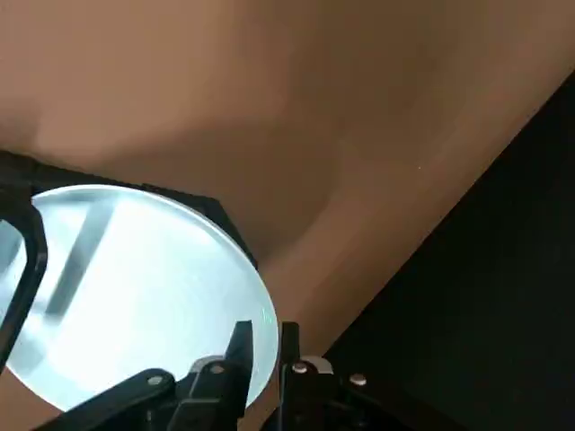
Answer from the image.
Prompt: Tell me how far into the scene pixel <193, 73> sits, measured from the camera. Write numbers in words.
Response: twenty-one centimetres

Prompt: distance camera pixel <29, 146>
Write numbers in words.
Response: nineteen centimetres

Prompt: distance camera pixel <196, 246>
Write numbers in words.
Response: nineteen centimetres

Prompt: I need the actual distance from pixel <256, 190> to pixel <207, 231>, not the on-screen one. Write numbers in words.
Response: thirteen centimetres

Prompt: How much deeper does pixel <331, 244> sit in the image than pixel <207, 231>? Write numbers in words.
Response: twenty-four centimetres

